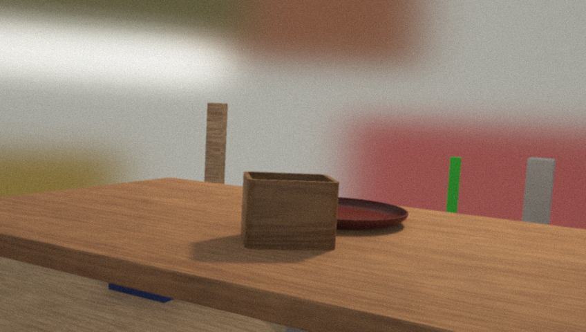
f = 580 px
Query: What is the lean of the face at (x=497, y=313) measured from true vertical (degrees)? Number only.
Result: 90
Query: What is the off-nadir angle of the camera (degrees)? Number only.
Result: 85
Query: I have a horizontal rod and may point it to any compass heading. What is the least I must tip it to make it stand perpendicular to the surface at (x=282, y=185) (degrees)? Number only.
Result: 0
